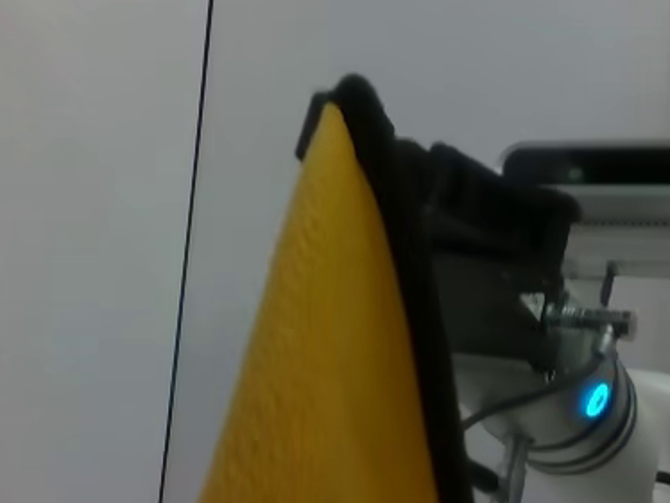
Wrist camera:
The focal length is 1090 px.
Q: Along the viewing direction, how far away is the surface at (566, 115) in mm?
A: 874 millimetres
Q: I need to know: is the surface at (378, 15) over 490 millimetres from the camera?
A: yes
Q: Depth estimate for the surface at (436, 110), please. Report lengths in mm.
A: 896 millimetres
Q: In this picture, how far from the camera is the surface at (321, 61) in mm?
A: 926 millimetres
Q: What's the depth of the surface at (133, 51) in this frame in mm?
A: 821 millimetres
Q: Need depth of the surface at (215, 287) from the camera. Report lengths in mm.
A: 874 millimetres
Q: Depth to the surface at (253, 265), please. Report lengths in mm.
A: 875 millimetres
